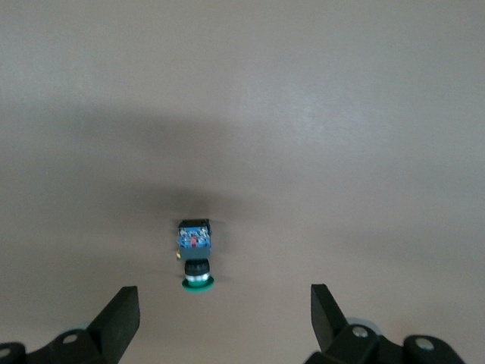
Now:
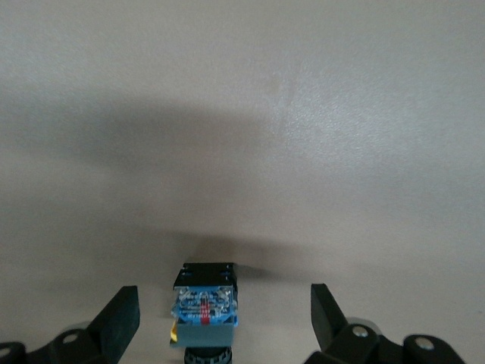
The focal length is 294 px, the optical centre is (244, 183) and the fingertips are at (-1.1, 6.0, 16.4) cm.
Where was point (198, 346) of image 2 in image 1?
[191, 259]
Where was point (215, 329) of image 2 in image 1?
[199, 249]
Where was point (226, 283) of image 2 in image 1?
[203, 224]
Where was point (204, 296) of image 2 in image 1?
[193, 232]
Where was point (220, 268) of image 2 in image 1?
[201, 220]
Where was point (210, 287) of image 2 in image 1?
[195, 228]
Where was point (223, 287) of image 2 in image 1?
[202, 227]
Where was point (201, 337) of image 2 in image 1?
[193, 254]
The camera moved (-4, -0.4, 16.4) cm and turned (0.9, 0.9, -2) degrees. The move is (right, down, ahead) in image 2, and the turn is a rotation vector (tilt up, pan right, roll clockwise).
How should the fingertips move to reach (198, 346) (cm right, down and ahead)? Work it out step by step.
Match in image 1: (191, 259)
Lens distortion: small
With the camera's turn undone = (191, 259) rotated by (-0.9, -0.9, 2) degrees = (183, 262)
Shift in y = 262 - 346 = -84 px
Pixels from centre = 262 - 183 = 79 px
Depth = (focal length × move down - pixels from centre × move ahead) / shift = (294 × (-0.4) - 79 × 16.4) / (-84) = (-117.6 - 1295.6) / (-84) = -1413.2 / (-84) = 16.8 cm
Right of the camera = (x - centre x) × depth / focal length = (198 - 244) × 16.8 / 294 = -2.6 cm
Down from the camera = (y - centre y) × depth / focal length = (346 - 183) × 16.8 / 294 = 9.3 cm
From the fingertips = (right, down, depth) - fingertips = (-2.6, 9.3, 16.8) - (-1.1, 6.0, 16.4) = (-1.5, 3.3, 0.4) cm
Would the fingertips close on that exact spot? no
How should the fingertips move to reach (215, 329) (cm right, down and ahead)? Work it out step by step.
Match in image 1: (199, 249)
Lens distortion: small
With the camera's turn undone = (199, 249) rotated by (-0.9, -0.9, 2) degrees = (192, 252)
Shift in y = 252 - 329 = -77 px
Pixels from centre = 252 - 183 = 69 px
Depth = (focal length × move down - pixels from centre × move ahead) / shift = (294 × (-0.4) - 69 × 16.4) / (-77) = (-117.6 - 1131.6) / (-77) = -1249.2 / (-77) = 16.2 cm
Right of the camera = (x - centre x) × depth / focal length = (215 - 244) × 16.2 / 294 = -1.6 cm
Down from the camera = (y - centre y) × depth / focal length = (329 - 183) × 16.2 / 294 = 8.0 cm
From the fingertips = (right, down, depth) - fingertips = (-1.6, 8.0, 16.2) - (-1.1, 6.0, 16.4) = (-0.5, 2.0, -0.2) cm
Would the fingertips close on that exact spot? no
